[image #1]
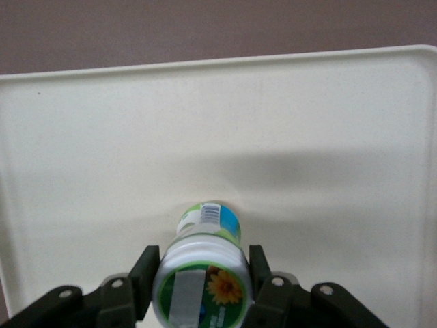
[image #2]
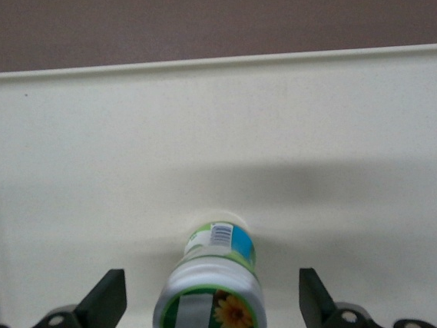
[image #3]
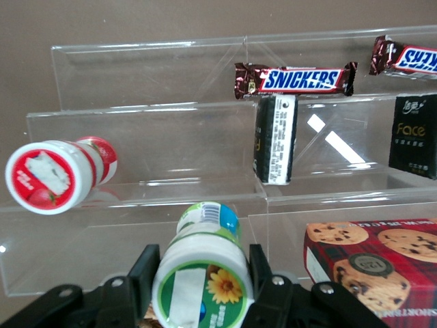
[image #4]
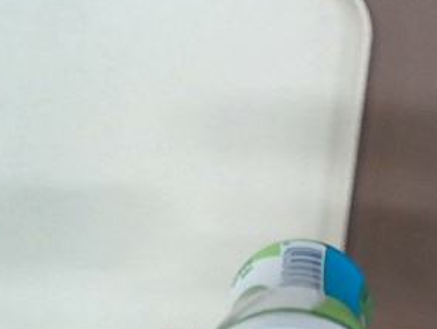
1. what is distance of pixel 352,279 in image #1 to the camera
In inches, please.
9.2
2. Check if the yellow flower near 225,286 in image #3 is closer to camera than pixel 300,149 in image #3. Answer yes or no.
Yes
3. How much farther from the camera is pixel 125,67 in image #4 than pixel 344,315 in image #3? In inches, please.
9.8
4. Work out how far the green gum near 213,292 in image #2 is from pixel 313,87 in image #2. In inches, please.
5.7
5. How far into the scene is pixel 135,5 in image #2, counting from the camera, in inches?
8.0
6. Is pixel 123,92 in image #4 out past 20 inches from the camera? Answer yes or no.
No
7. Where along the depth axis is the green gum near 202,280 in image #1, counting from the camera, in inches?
5.2
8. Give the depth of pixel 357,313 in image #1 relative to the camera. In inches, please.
3.4
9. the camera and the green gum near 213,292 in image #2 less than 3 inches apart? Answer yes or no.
No
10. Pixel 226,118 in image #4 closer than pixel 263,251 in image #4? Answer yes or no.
No
